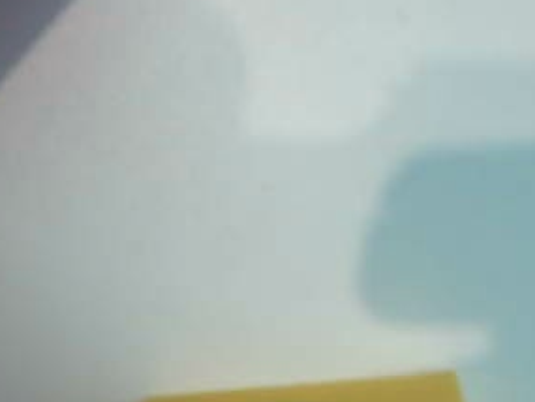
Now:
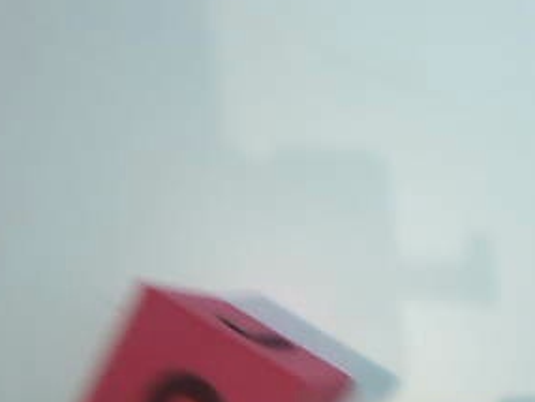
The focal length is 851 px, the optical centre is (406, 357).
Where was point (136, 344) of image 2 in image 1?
out of view
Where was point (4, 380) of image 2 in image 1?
out of view
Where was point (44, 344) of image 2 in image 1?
out of view
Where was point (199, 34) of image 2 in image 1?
out of view
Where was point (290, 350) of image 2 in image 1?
out of view
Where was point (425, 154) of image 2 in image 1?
out of view
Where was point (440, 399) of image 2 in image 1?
out of view
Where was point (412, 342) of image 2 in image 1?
out of view
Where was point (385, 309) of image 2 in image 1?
out of view
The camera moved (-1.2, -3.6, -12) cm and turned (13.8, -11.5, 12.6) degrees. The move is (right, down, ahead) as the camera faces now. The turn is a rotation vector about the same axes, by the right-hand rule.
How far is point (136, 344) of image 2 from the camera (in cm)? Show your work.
In image 1: out of view, so can't triangulate
Estimated depth ≈ 21.4 cm
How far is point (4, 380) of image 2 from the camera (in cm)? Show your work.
In image 1: out of view, so can't triangulate
Estimated depth ≈ 27.7 cm
